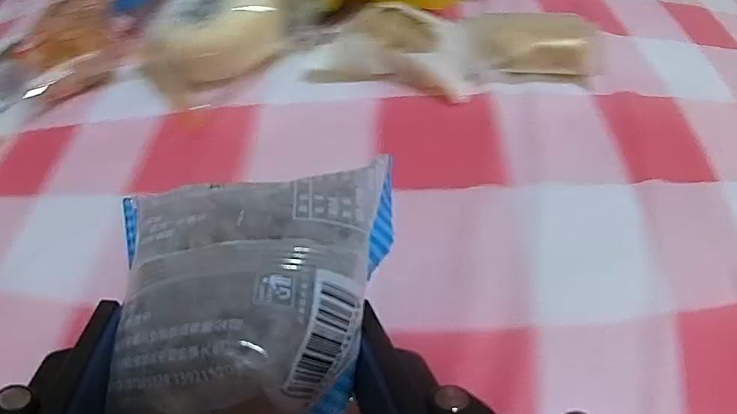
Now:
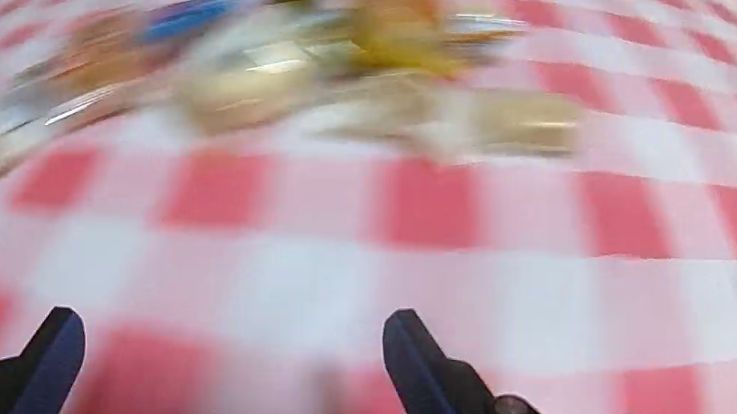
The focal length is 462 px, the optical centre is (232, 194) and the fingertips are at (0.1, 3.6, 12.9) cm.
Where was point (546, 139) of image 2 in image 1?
[556, 62]
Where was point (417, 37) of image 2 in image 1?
out of view
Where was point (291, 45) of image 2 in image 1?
out of view
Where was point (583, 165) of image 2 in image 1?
[601, 87]
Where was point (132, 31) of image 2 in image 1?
out of view
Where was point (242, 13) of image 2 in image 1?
out of view
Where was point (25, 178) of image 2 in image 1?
out of view
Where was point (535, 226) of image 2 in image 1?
[556, 156]
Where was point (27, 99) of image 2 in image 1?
[1, 86]
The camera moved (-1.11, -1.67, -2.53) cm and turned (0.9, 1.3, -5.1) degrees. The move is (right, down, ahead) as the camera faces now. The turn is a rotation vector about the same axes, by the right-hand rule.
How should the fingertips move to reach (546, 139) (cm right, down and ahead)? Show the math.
Match in image 1: (556, 62)
Lens distortion: too large to triangulate
Depth ~ 20.3 cm
Right of the camera ~ 16.7 cm
Down from the camera ~ -2.9 cm
From the fingertips = (right, down, depth) - fingertips = (16.7, -2.9, 20.3) - (0.1, 3.6, 12.9) = (16.6, -6.5, 7.4) cm
Between the fingers? no
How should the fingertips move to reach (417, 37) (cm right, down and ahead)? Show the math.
Match in image 1: out of view, so can't triangulate
Depth ~ 23.7 cm
Right of the camera ~ 10.5 cm
Down from the camera ~ -8.9 cm
From the fingertips = (right, down, depth) - fingertips = (10.5, -8.9, 23.7) - (0.1, 3.6, 12.9) = (10.4, -12.5, 10.8) cm
Between the fingers? no
